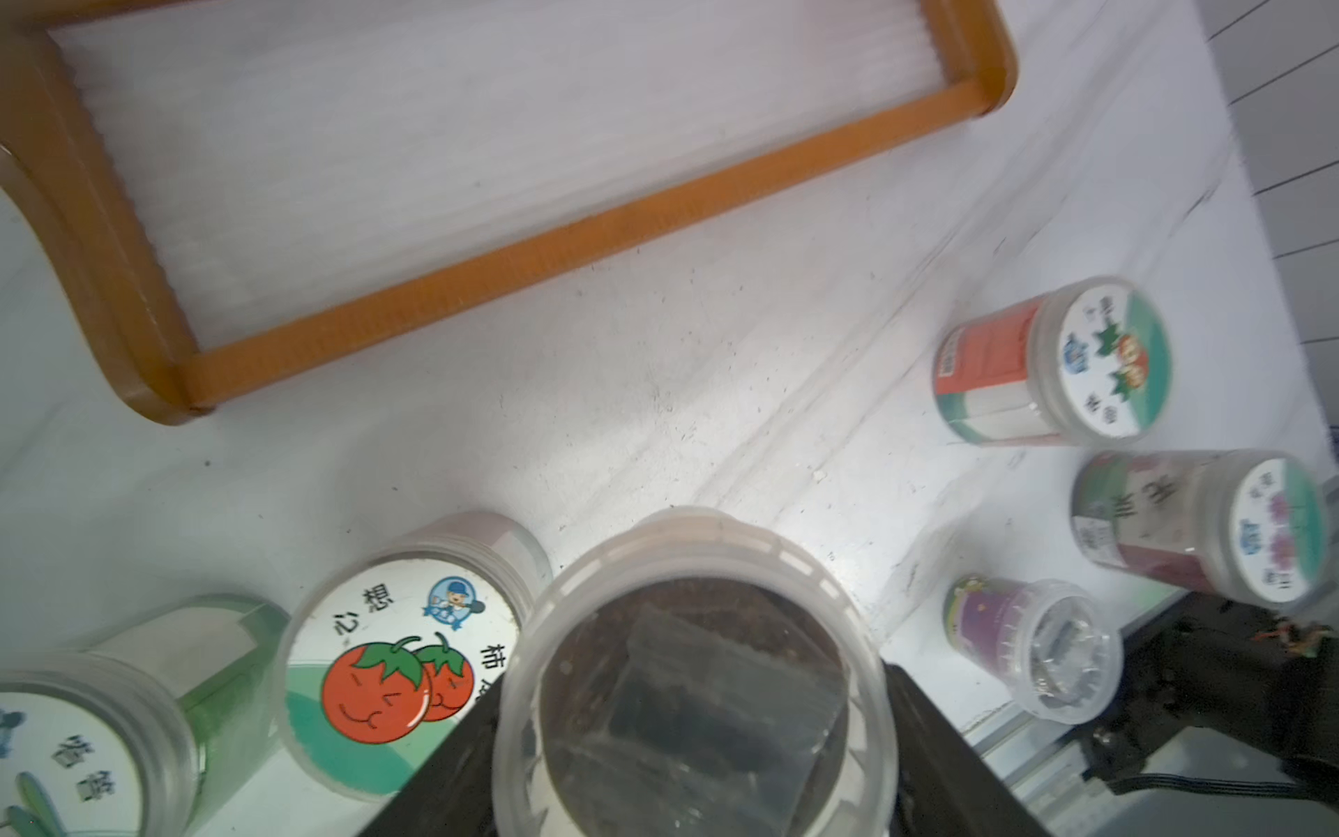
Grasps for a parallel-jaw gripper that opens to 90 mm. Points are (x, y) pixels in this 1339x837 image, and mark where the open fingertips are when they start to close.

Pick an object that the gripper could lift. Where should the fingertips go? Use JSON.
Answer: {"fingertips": [[1054, 280], [1072, 455]]}

